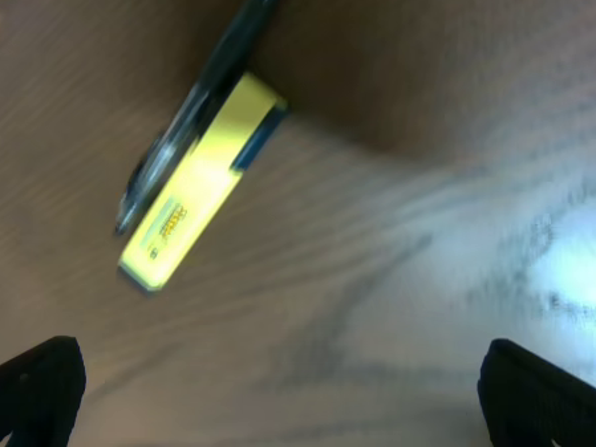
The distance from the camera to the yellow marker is seventeen centimetres.
